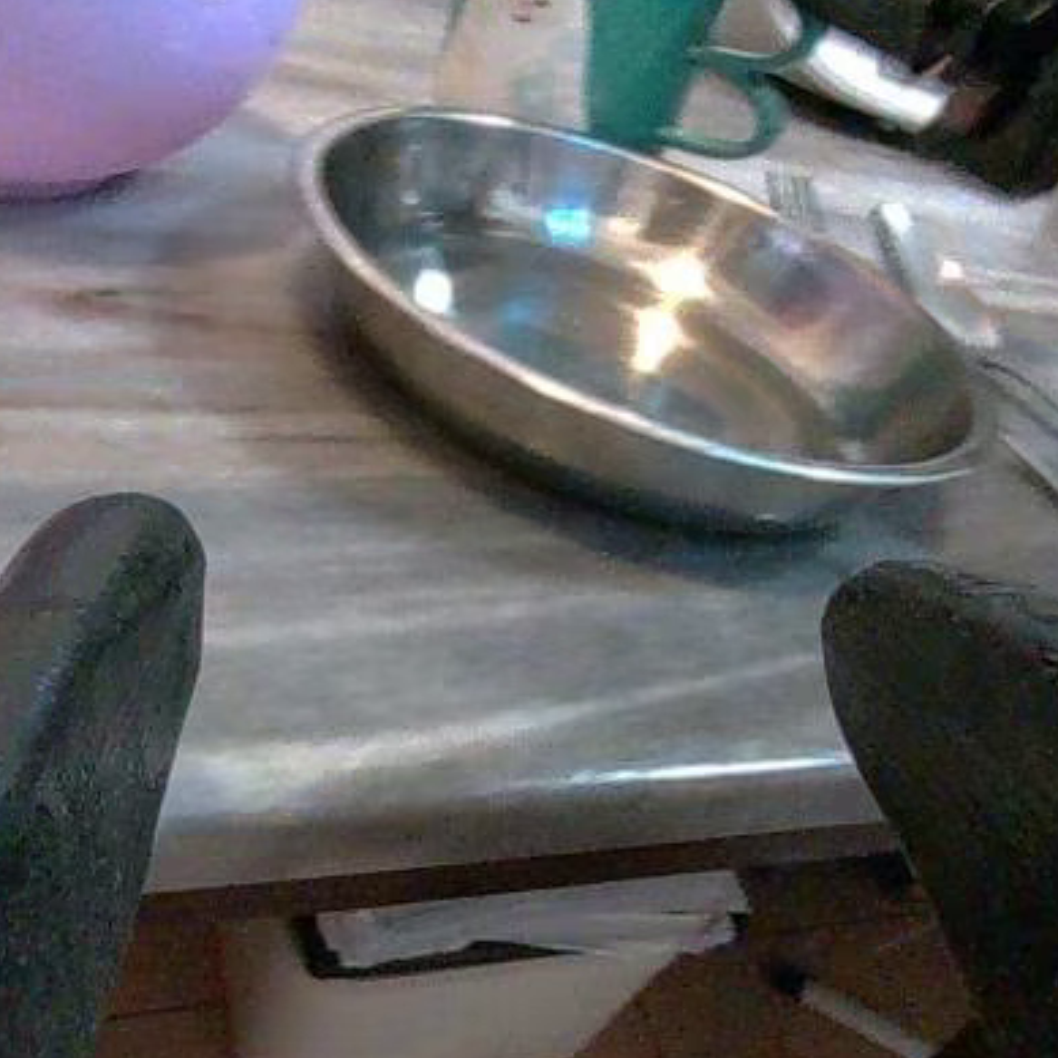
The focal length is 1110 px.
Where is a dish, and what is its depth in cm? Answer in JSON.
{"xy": [662, 316], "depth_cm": 26.8}
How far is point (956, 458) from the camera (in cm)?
21.2
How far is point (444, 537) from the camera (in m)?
0.186
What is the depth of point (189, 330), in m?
0.210
